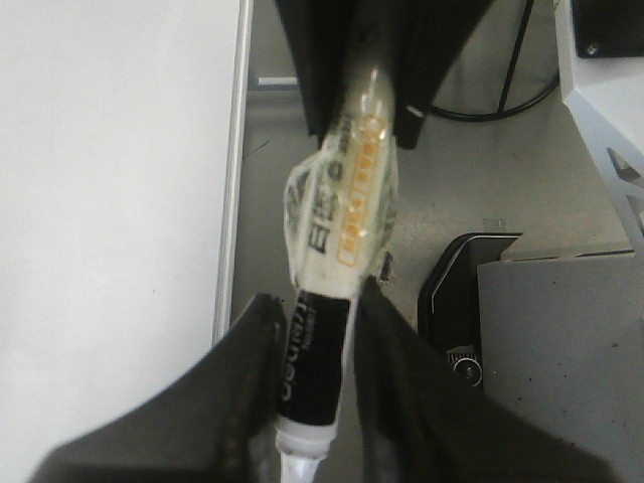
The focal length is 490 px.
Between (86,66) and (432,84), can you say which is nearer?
(432,84)

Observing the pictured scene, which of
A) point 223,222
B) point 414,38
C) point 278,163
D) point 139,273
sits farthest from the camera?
point 278,163

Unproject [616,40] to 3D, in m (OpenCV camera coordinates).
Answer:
(0.172, -0.105, 0.292)

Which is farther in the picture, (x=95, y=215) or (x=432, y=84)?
(x=95, y=215)

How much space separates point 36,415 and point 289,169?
0.91m

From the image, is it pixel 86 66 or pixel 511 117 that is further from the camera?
pixel 511 117

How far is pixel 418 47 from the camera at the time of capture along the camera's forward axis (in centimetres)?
9.6

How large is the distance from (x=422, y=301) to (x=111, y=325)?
804 mm

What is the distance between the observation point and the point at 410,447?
6.9 centimetres

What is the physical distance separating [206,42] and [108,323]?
26.2 cm

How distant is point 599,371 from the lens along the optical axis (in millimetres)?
568

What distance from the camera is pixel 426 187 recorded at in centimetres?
115.9

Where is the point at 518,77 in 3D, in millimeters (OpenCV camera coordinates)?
(480, -346, 1217)

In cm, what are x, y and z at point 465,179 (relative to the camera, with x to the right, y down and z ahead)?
(33.4, -9.3, 115.7)

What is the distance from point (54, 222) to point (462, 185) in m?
0.97

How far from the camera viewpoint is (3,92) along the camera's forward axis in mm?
309

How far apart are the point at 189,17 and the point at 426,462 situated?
453mm

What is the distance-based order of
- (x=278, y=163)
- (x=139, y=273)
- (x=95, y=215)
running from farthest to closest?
1. (x=278, y=163)
2. (x=139, y=273)
3. (x=95, y=215)

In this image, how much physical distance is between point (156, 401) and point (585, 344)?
634 millimetres

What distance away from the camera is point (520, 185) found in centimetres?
114.4

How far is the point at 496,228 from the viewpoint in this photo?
1121 millimetres

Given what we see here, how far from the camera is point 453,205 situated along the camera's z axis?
3.748 ft

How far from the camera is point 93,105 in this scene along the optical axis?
14.09 inches
